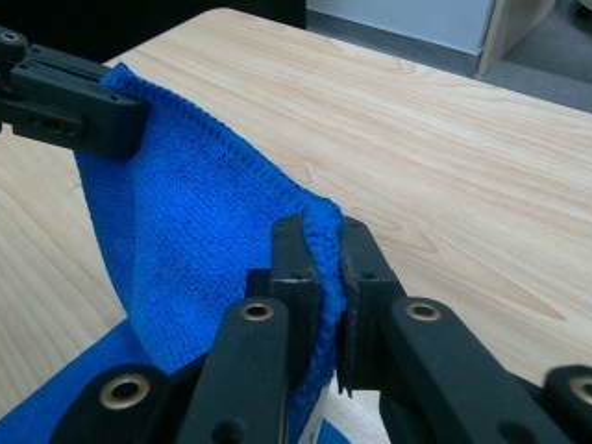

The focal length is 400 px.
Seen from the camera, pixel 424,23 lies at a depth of 138.1cm.
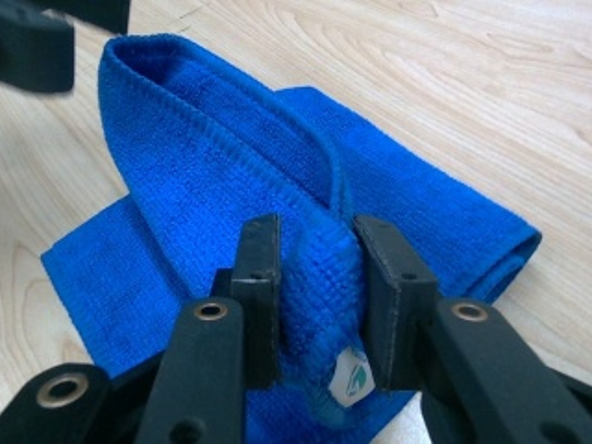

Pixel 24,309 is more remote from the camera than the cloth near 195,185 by 6.4cm.
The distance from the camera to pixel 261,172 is 9.9cm.
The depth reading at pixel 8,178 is 23.4cm.
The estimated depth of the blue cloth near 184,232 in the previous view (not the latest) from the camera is 11.1cm.
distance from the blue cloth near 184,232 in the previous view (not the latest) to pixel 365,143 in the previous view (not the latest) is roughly 23.3cm
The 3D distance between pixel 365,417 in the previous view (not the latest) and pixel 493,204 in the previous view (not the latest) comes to 16.1cm.
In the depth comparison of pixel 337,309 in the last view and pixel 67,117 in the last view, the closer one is pixel 337,309 in the last view.
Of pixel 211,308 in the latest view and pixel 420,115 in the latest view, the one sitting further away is pixel 420,115 in the latest view.
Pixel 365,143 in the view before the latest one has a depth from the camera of 31.8cm.
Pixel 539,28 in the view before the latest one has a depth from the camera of 155.0cm.
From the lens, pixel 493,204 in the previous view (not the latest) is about 26.8cm away.
